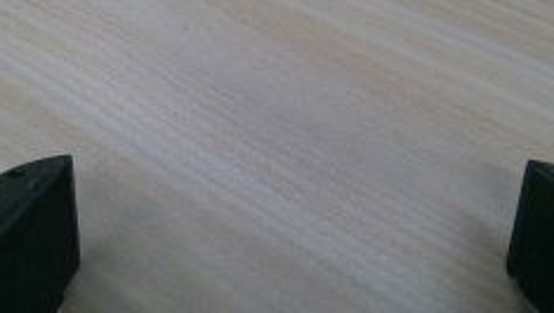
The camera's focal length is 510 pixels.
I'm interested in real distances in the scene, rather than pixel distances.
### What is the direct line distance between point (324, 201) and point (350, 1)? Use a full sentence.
The distance from point (324, 201) to point (350, 1) is 5.6 cm.

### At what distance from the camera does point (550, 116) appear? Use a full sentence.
Seen from the camera, point (550, 116) lies at a depth of 12.0 cm.

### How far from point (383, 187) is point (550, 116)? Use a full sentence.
The real-world distance between point (550, 116) and point (383, 187) is approximately 4.4 cm.

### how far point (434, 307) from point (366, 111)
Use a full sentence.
Between point (434, 307) and point (366, 111), the distance is 4.4 cm.

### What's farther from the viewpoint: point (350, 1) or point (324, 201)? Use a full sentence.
Comparing how far point (350, 1) and point (324, 201) are from the camera, the farther is point (350, 1).

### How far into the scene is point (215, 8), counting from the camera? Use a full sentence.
Along the camera's viewing axis, point (215, 8) is 12.9 cm out.

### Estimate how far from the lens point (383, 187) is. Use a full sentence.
In this image, the depth of point (383, 187) is roughly 11.0 cm.

